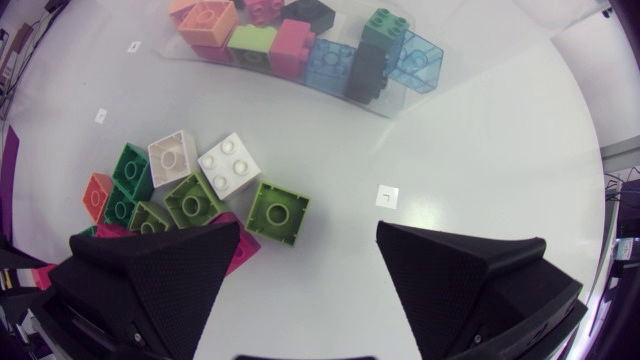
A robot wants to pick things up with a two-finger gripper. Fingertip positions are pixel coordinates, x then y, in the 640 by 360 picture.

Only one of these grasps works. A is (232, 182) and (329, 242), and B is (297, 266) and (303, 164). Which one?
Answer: B

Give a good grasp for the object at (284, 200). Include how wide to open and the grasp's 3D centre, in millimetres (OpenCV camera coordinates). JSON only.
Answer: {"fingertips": [[276, 254], [289, 171]], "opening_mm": 55, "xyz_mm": [-18, 29, 144]}

